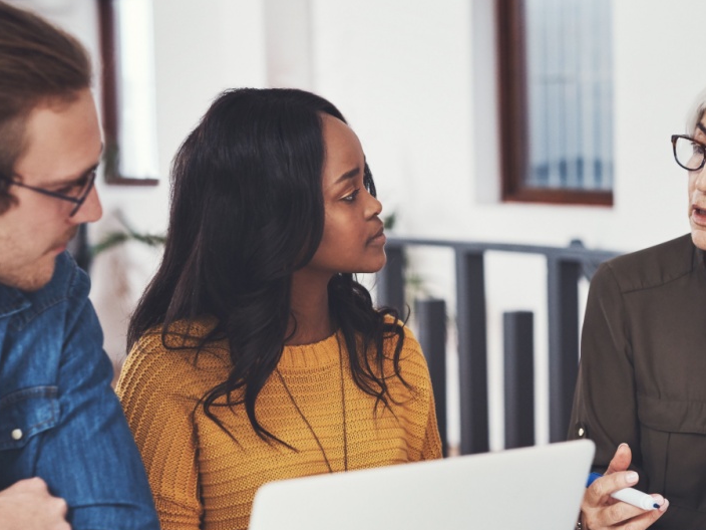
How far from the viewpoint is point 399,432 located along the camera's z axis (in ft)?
6.79

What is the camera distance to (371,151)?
20.3 ft

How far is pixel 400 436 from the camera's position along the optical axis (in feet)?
6.79

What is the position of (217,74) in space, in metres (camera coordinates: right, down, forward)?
(-0.67, -0.93, 6.91)

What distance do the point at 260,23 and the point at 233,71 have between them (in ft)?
1.19

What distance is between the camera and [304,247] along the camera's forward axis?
1979 mm

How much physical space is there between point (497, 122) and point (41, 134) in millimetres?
4299

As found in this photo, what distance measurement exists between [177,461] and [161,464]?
2 cm

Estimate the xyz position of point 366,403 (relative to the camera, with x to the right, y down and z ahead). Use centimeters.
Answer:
(2, 20, 205)

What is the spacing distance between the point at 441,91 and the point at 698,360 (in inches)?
143

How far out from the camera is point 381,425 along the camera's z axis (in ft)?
6.72

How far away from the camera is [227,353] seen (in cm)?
195

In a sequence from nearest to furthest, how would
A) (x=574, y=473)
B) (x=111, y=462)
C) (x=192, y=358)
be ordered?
(x=574, y=473)
(x=111, y=462)
(x=192, y=358)

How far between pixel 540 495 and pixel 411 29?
4.75m

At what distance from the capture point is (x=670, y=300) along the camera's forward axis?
2.23m

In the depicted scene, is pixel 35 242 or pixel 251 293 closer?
pixel 35 242

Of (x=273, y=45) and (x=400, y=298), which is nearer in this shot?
(x=400, y=298)

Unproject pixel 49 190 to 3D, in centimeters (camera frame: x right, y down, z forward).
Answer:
(-32, -8, 150)

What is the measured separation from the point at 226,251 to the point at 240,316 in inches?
3.7

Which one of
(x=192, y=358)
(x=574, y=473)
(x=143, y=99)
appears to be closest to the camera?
(x=574, y=473)

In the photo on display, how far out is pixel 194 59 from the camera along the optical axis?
7.10 metres

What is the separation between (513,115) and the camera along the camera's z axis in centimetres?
568

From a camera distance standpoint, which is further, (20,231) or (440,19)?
(440,19)
